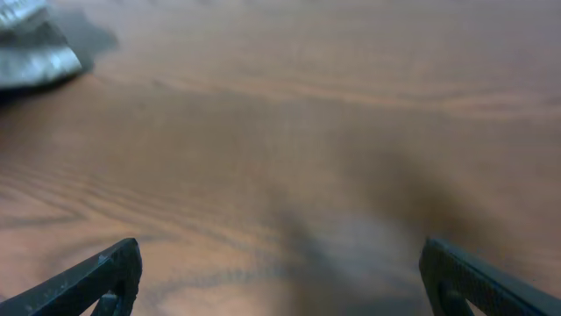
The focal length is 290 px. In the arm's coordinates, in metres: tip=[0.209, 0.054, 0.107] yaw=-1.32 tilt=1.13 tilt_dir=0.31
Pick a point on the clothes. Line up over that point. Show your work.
Clothes: pixel (31, 53)
Where the gripper would land: below the image
Error right in the image ≈ -0.318 m
Error up in the image ≈ 0.289 m
Image right, in the arm's axes = (cos(yaw), sin(yaw)) = (cos(-1.32), sin(-1.32)) = (0.248, -0.969)
Image up, in the arm's axes = (-sin(yaw), cos(yaw)) = (0.969, 0.248)
Move = error right × image right + error up × image up = -0.318 × (0.248, -0.969) + 0.289 × (0.969, 0.248) = (0.201, 0.380) m
New position = tip + move = (0.209, 0.054) + (0.201, 0.380) = (0.410, 0.434) m
Distance to move = √(0.201² + 0.380²) = 0.430 m
Lined up already (within 0.02 m)? 0.430 ≥ 0.02, so no
